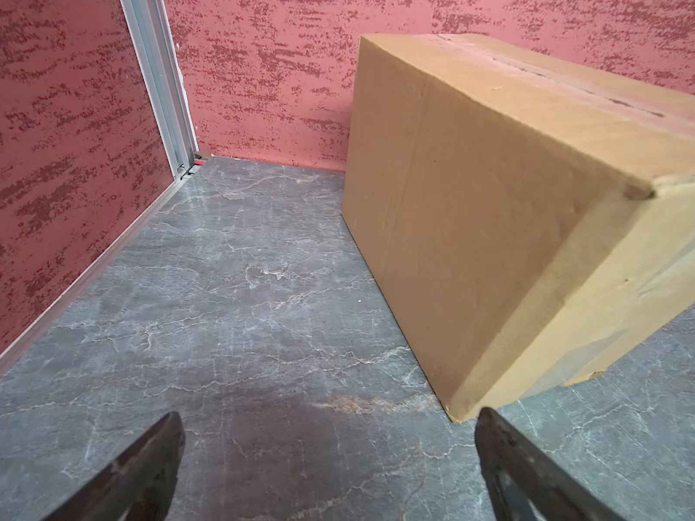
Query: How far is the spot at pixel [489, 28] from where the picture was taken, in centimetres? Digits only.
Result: 33.0
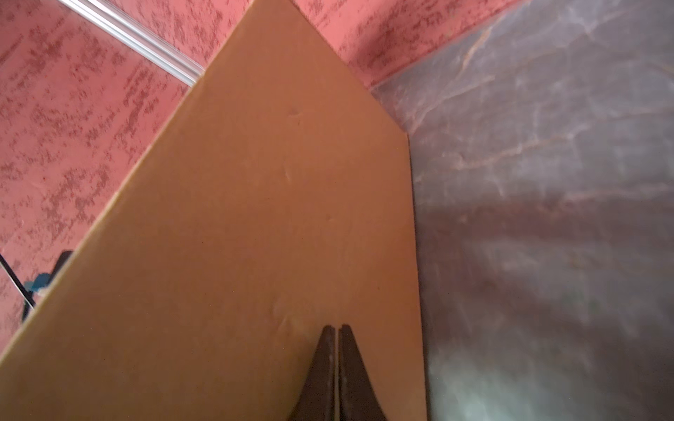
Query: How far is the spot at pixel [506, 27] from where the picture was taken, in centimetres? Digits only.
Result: 18.9
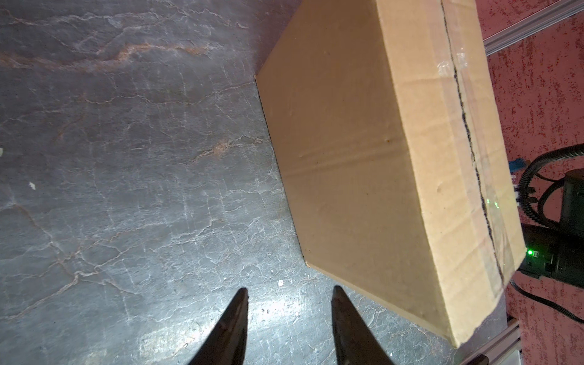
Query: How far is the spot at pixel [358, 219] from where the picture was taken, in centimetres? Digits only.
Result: 15.5
